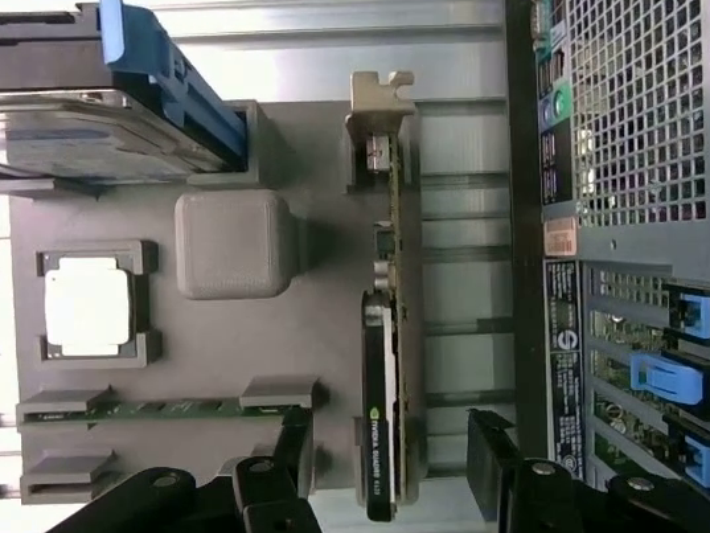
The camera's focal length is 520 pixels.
Check whether the memory stick at (165, 406) lies at a greater depth than the gpu at (384, 374).
yes
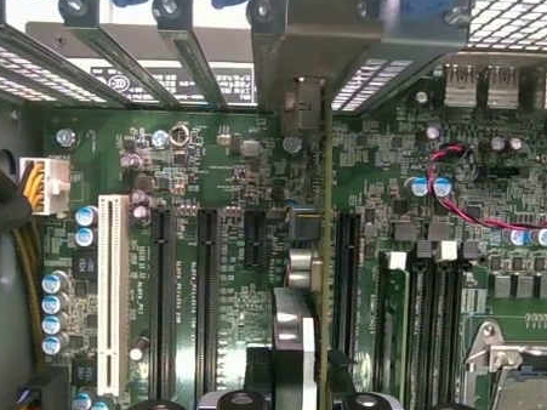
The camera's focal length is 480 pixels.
Check whether the point at (89, 5) lies at a greater depth than the point at (436, 323).
no
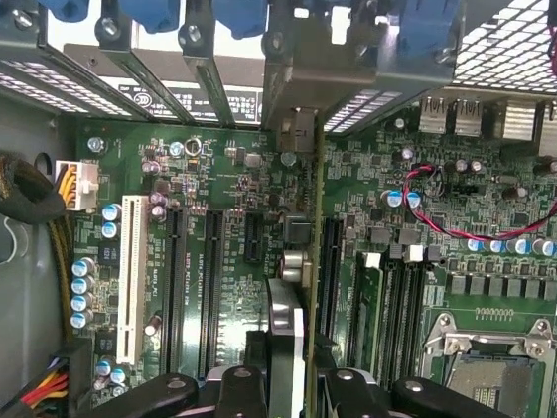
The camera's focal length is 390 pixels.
Check whether the point at (516, 408) lies at a greater depth than the point at (219, 20).
yes
